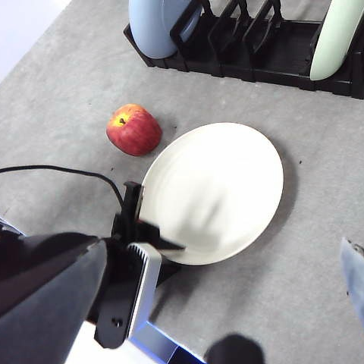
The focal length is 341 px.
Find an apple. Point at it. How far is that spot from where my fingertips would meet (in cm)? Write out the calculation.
Where the fingertips would meet: pixel (231, 246), depth ≈ 13.4 cm
Apple: pixel (135, 129), depth ≈ 48.8 cm
Forward = object depth − fingertip depth = 48.8 − 13.4 = 35.4 cm
Right of the fingertips ≈ -13.7 cm
Down from the fingertips ≈ -10.0 cm
Distance = √(forward² + right² + down²) = √(35.4² + (-13.7)² + (-10.0)²) = 39.3 cm
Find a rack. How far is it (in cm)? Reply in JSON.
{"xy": [286, 64], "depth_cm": 50.8}
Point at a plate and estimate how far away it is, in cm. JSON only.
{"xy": [218, 183], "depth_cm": 46.2}
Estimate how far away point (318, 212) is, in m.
0.395
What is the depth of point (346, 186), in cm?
39.7
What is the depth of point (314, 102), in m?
0.468
